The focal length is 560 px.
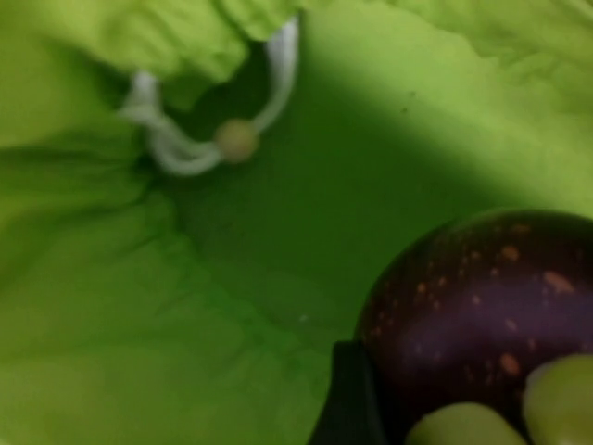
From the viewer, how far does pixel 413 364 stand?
98 mm

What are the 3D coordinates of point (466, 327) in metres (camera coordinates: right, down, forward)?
(0.029, 0.016, 0.095)

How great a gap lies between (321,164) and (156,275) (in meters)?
0.074

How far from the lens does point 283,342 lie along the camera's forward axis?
0.227 meters

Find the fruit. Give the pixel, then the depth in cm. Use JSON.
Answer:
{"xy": [483, 316], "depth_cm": 9.5}

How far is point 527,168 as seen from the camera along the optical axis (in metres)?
0.186

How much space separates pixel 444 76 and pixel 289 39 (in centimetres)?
5.1

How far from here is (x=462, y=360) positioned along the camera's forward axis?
0.094 meters

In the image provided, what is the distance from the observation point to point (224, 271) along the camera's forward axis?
225 millimetres

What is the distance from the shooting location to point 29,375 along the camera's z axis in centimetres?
17.3

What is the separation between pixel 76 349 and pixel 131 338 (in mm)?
19

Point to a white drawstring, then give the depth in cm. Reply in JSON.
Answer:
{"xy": [175, 153], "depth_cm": 19.3}

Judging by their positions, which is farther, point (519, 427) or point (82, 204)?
point (82, 204)

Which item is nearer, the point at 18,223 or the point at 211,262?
the point at 18,223

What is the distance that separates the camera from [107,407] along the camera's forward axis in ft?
0.608

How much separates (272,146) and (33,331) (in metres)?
0.100

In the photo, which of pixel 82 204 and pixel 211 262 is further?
pixel 211 262

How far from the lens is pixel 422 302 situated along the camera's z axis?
0.101 m

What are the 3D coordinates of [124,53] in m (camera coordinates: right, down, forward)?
(-0.049, -0.052, 0.162)
